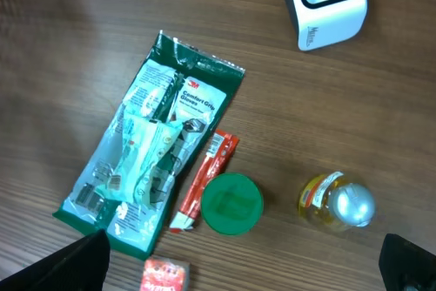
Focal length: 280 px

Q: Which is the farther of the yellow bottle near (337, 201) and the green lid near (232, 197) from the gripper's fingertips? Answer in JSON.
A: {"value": "green lid"}
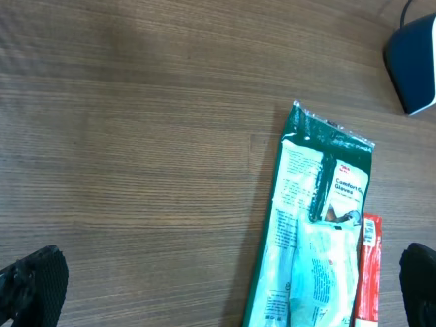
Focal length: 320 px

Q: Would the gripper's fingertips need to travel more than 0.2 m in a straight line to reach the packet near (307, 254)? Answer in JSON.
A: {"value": true}
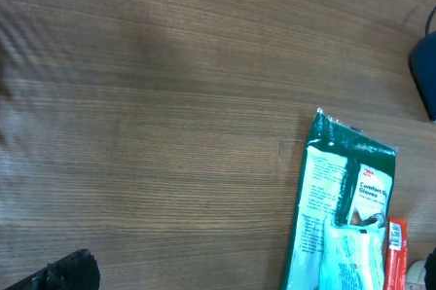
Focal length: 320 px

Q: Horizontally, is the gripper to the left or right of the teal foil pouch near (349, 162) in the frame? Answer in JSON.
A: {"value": "left"}
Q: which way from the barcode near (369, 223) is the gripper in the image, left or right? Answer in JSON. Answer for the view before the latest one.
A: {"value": "left"}
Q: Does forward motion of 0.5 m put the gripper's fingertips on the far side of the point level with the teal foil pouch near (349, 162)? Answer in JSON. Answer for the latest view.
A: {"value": true}
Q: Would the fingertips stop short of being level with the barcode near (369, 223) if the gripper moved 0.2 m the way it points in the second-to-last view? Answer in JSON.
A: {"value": true}
